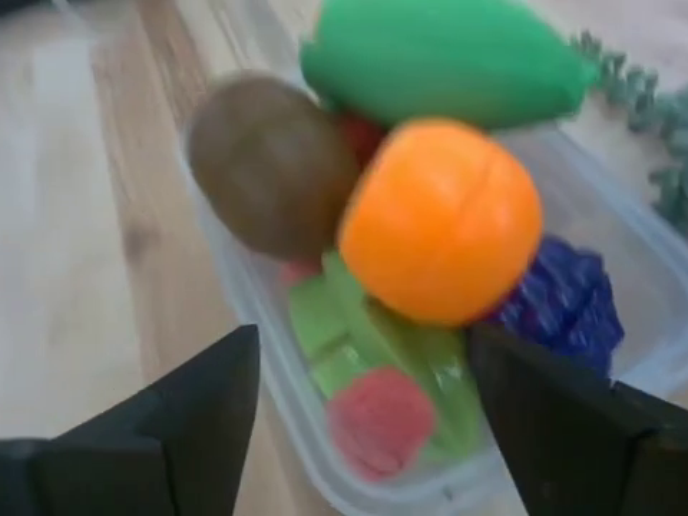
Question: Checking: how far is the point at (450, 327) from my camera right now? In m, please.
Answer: Close to 0.137 m.

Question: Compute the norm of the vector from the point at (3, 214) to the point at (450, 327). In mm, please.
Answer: 258 mm or so.

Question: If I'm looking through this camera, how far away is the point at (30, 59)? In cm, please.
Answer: Estimated at 33.3 cm.

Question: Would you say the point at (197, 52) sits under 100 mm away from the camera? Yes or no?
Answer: No.

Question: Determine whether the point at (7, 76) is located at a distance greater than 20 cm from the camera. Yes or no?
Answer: Yes.

